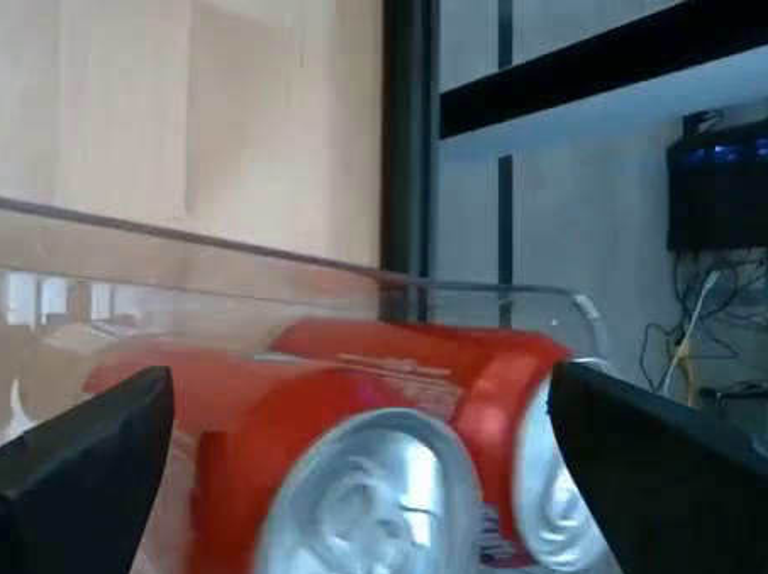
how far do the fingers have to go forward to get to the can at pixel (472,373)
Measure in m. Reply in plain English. Measured along the approach axis, the fingertips are short of the can at pixel (472,373) by 0.034 m.
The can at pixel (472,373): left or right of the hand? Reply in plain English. With respect to the fingers, the can at pixel (472,373) is located on the right.
